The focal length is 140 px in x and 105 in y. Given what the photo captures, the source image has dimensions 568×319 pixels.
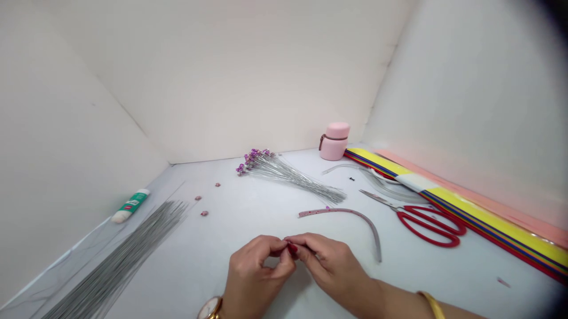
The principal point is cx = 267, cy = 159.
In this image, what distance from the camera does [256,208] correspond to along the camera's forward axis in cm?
32.6

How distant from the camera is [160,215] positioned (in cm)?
33.3

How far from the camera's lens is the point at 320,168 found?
451 mm

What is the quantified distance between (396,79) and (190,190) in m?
0.781

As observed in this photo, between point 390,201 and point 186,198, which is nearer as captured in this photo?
point 390,201

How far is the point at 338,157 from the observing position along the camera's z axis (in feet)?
1.628

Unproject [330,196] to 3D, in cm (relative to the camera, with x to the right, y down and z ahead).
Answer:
(15.5, 12.1, 33.8)

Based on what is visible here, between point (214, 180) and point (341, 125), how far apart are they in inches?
18.07

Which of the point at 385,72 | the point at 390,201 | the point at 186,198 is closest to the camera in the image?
the point at 390,201

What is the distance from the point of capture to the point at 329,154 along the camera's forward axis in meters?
0.489

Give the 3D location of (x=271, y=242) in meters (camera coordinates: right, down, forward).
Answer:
(0.005, 0.147, 0.182)

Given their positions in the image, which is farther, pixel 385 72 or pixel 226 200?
pixel 385 72

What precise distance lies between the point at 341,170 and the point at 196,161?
0.539m

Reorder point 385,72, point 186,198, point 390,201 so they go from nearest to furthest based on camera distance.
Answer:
point 390,201 < point 186,198 < point 385,72

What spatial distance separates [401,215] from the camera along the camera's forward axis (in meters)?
0.285

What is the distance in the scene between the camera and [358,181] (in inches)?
15.18

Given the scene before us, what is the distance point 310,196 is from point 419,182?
272 mm

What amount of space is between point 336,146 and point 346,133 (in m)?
0.062

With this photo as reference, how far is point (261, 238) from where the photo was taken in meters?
0.194

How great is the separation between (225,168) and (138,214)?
26.9 centimetres

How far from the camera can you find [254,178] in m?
0.430

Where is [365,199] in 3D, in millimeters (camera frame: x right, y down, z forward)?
(235, 127, 330)
